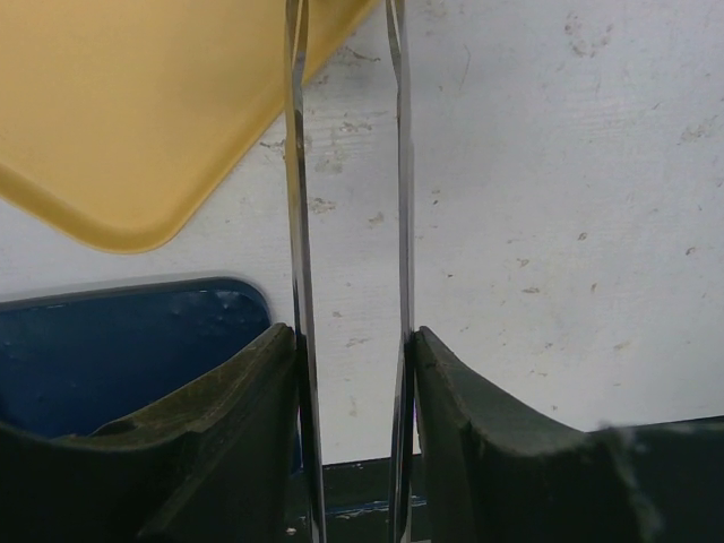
Point (x=109, y=287) appears at a camera distance of 27.1 cm.
Point (x=681, y=294) lies at roughly 32.2 cm from the camera.
From the look of it, point (x=144, y=281) is 27.1 cm from the camera.
The camera's distance to point (x=278, y=54) comes out to 21.1 cm.
The range from the camera to point (x=296, y=29) is 20.7 cm.
